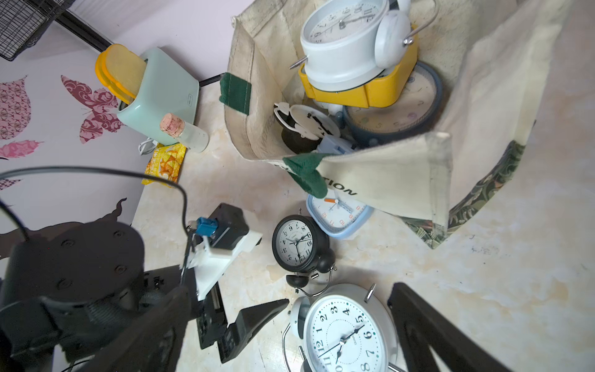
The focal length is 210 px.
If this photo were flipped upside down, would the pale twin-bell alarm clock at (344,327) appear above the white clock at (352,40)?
yes
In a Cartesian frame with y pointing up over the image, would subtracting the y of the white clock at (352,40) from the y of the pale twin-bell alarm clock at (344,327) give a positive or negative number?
negative
